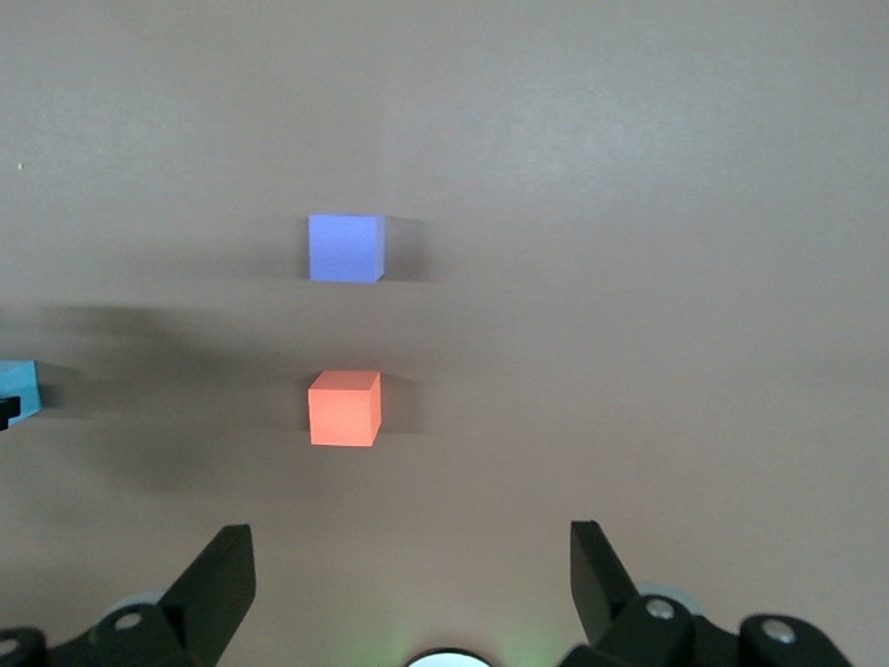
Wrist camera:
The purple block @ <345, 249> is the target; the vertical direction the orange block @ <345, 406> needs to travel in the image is up.
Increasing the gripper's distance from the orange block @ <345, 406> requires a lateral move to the right.
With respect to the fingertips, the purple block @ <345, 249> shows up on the left side of the frame.
